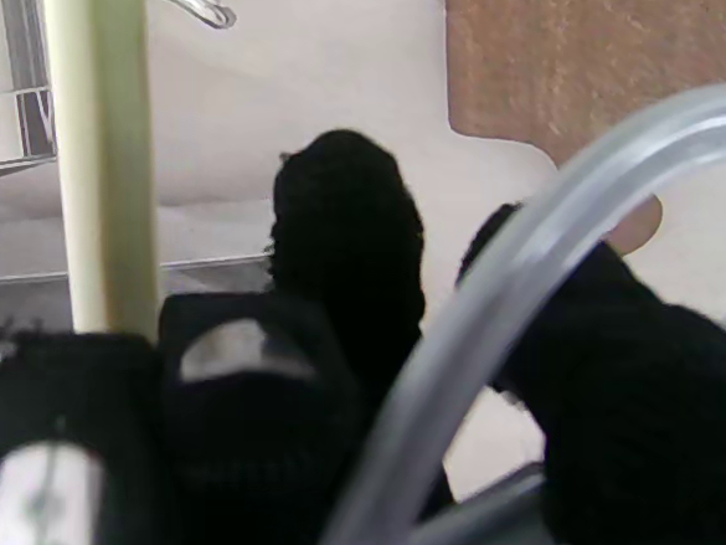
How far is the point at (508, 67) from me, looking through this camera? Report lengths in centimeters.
The camera is 34.6 centimeters from the point at (508, 67).
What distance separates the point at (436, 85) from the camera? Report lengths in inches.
I'd say 13.5 inches.
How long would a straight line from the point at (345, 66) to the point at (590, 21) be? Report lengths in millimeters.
It's about 119 millimeters.
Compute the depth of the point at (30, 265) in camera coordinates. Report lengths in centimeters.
Close to 32.5 centimeters.
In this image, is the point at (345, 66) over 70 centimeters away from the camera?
No
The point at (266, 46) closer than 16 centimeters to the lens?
No
